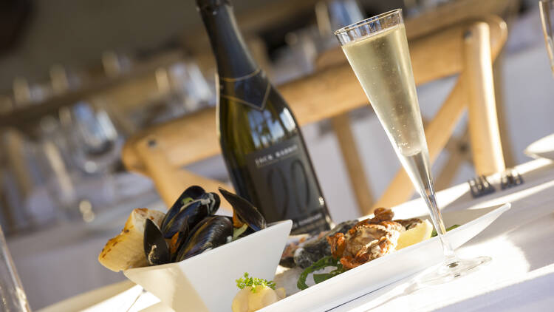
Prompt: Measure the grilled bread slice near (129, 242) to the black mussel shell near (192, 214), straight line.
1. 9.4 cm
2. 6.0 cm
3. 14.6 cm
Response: 2

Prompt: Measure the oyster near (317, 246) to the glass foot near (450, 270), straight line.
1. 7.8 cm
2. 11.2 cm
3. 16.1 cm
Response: 3

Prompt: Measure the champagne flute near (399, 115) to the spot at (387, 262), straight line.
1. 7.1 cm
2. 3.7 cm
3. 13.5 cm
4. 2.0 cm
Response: 3

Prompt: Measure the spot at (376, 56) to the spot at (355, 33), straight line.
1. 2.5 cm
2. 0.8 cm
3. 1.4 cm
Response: 1

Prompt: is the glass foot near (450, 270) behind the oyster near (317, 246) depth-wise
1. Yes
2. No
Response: 2

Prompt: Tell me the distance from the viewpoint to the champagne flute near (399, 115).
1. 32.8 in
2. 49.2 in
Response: 1

